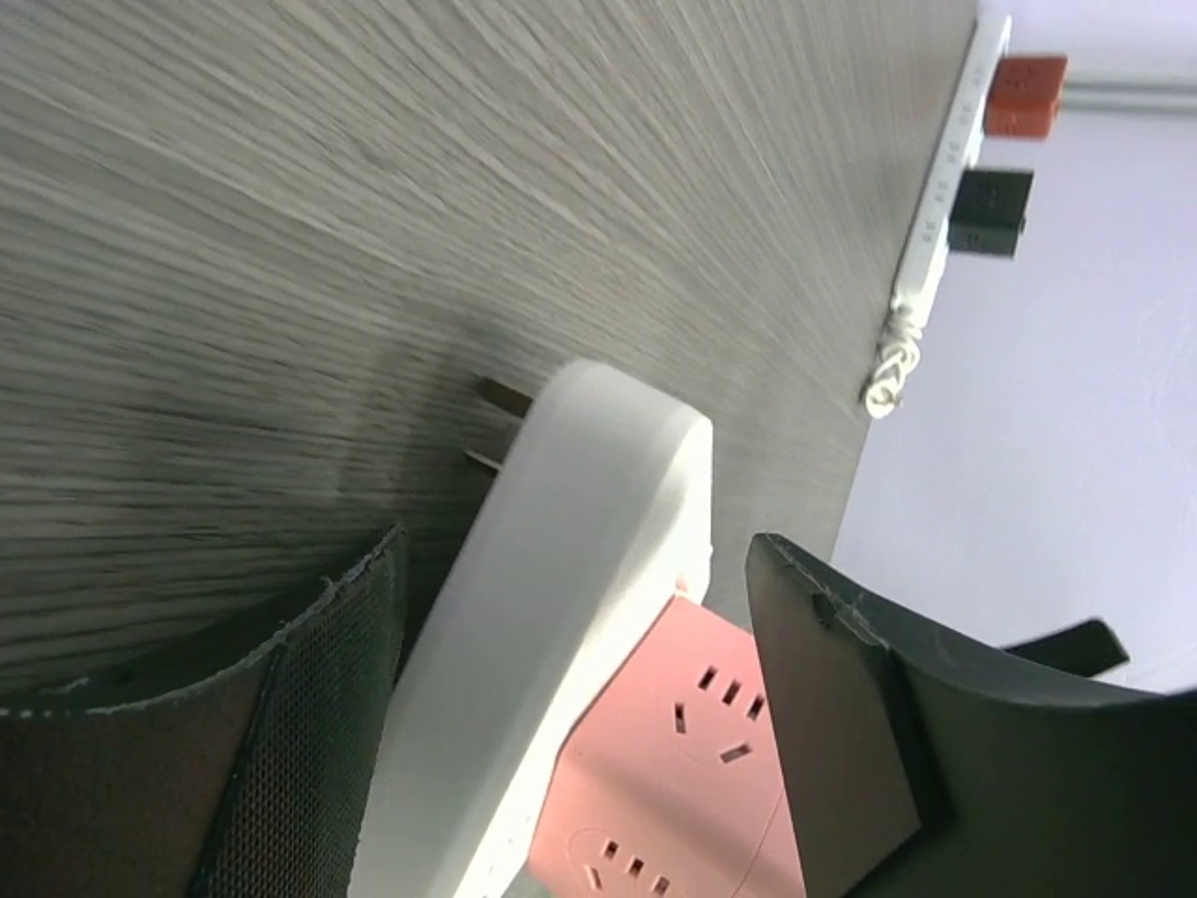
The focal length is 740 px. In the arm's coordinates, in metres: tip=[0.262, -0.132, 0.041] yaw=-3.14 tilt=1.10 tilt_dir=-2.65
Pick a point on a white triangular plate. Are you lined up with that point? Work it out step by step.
White triangular plate: pixel (562, 601)
Where the gripper would land if lowered straight down: (583, 542)
Offset right in the image ≈ -0.015 m
Offset up in the image ≈ -0.003 m
Image right, in the arm's axes = (cos(yaw), sin(yaw)) = (cos(-3.14), sin(-3.14)) = (-1.000, -0.002)
Image up, in the arm's axes = (-sin(yaw), cos(yaw)) = (0.002, -1.000)
Move = offset right × image right + offset up × image up = -0.015 × (-1.000, -0.002) + (-0.003) × (0.002, -1.000) = (0.015, 0.003) m
Target = tip + move = (0.262, -0.132) + (0.015, 0.003) = (0.277, -0.129) m
Distance to move = √(0.015² + 0.003²) = 0.015 m
Lined up (within 0.02 m)? 0.015 < 0.02, so yes
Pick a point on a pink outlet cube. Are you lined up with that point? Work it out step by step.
Pink outlet cube: pixel (692, 749)
Where the gripper would land if lowered straight down: (583, 542)
Offset right in the image ≈ 0.004 m
Offset up in the image ≈ -0.048 m
Image right, in the arm's axes = (cos(yaw), sin(yaw)) = (cos(-3.14), sin(-3.14)) = (-1.000, -0.002)
Image up, in the arm's axes = (-sin(yaw), cos(yaw)) = (0.002, -1.000)
Move = offset right × image right + offset up × image up = 0.004 × (-1.000, -0.002) + (-0.048) × (0.002, -1.000) = (-0.004, 0.048) m
Target = tip + move = (0.262, -0.132) + (-0.004, 0.048) = (0.258, -0.084) m
Distance to move = √((-0.004)² + 0.048²) = 0.048 m
Lined up (within 0.02 m)? 0.048 ≥ 0.02, so no
